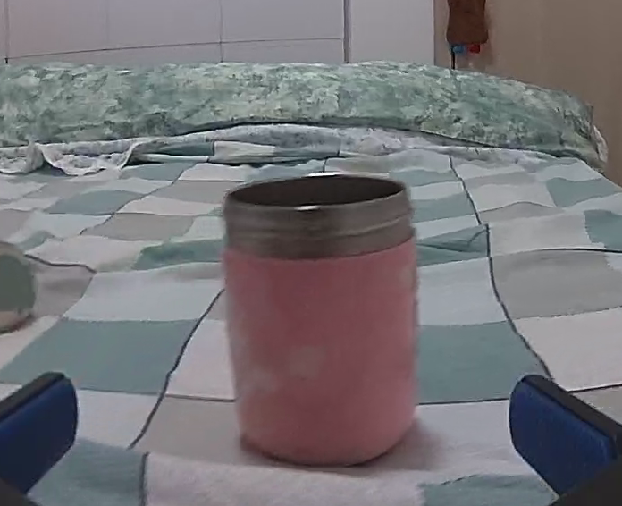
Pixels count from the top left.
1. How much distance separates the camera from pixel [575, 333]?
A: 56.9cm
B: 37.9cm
B
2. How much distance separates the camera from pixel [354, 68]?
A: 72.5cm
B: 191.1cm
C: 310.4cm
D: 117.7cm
D
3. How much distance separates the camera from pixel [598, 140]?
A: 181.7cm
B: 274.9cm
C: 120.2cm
C
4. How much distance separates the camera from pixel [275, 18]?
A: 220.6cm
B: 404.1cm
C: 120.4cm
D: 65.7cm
A
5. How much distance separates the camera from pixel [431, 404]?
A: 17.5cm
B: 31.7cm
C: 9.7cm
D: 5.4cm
B
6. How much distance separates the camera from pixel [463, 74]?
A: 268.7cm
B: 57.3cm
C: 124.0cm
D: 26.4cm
C
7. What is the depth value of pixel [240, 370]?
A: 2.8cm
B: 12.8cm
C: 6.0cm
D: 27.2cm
D
